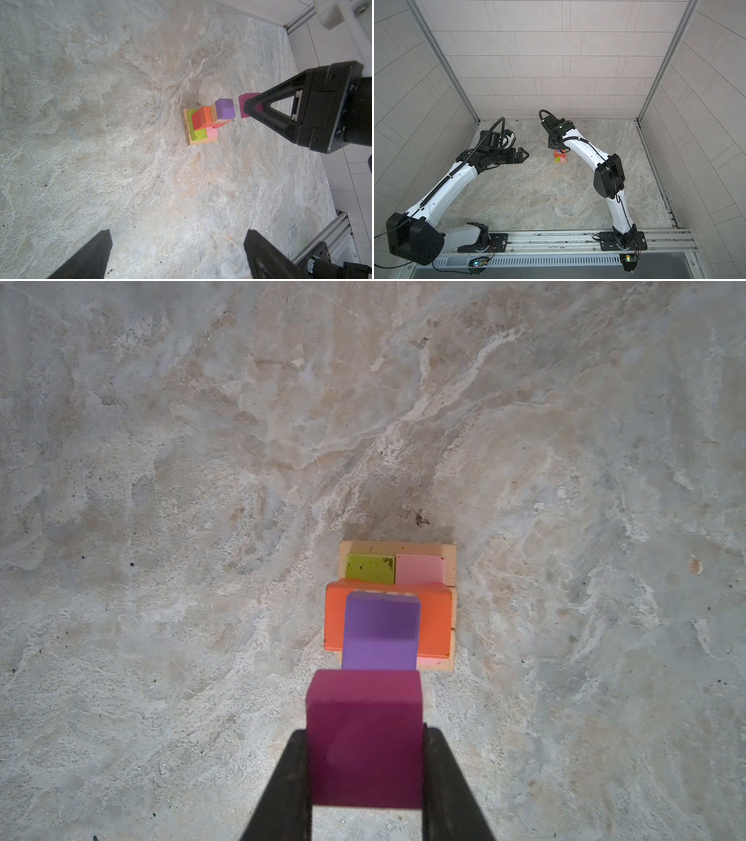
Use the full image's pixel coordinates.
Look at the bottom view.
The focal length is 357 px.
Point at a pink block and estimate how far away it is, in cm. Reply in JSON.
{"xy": [420, 568], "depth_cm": 20.9}
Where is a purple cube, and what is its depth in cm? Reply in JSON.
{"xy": [381, 631], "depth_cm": 14.1}
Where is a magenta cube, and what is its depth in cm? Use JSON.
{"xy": [366, 711], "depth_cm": 9.0}
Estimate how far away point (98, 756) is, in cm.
26.3
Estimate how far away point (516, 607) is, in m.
0.24
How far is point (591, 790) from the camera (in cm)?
23.5
